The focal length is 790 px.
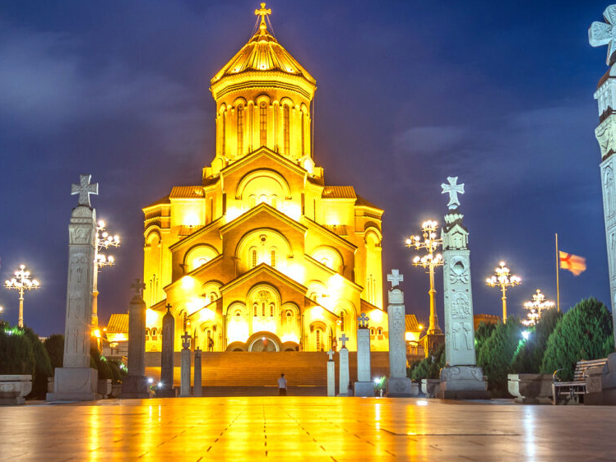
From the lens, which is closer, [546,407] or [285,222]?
[546,407]

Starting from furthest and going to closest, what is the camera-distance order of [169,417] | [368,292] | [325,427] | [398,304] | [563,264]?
[368,292]
[563,264]
[398,304]
[169,417]
[325,427]

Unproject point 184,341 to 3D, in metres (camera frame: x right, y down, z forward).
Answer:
(-4.82, 4.31, 30.52)

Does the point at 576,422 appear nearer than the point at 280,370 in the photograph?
Yes

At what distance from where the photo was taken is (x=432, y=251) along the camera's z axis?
49027mm

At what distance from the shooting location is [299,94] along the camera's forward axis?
6759cm

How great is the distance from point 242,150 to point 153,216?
33.2 ft

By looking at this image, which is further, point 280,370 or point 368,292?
point 368,292

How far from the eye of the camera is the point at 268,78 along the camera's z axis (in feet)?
217

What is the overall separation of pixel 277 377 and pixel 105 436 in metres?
35.9

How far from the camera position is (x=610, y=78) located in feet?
45.2

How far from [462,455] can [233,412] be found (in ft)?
21.2

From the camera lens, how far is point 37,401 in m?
19.0

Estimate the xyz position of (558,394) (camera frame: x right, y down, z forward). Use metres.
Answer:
(5.13, 3.35, 16.40)

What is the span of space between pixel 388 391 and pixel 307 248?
37335 mm

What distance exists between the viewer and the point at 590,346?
19.7m

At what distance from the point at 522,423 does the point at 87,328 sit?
502 inches

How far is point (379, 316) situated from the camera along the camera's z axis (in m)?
57.3

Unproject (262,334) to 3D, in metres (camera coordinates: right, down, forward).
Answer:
(-2.97, 6.76, 51.46)

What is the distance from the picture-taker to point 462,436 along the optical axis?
18.0 feet

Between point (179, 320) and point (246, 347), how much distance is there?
6.15 meters

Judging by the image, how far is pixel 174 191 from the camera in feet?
224

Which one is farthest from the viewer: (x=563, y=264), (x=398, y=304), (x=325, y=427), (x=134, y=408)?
(x=563, y=264)
